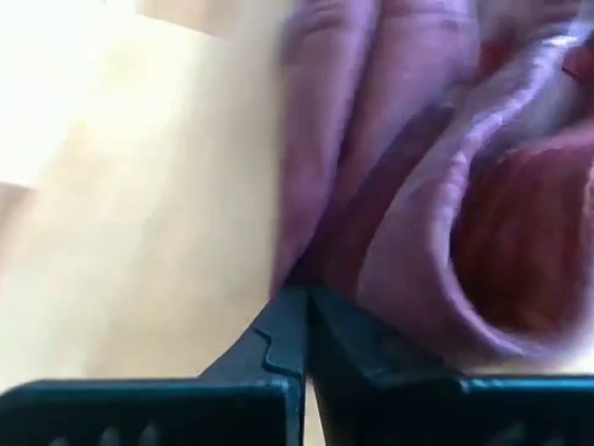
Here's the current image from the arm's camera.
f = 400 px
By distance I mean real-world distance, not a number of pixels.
How far does point <284, 317> sit from point <582, 429>? Roughly is fine. Say it as you would aloud. Answer: five centimetres
In terms of depth, which comes first from the camera: point <582, 429> or point <284, 317>? Answer: point <582, 429>
Which of these two is further from the camera: point <387, 180>, point <154, 390>? Answer: point <387, 180>
Find the real distance, not the image one, between point <387, 180> and point <246, 65>. Roughly is fine. Say it as you would aloud. Answer: six centimetres
